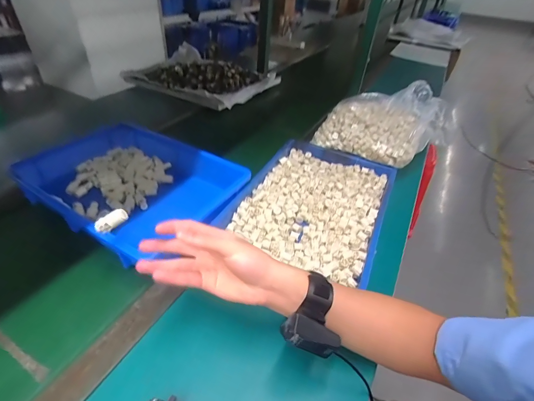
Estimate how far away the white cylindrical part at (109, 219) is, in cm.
41.1
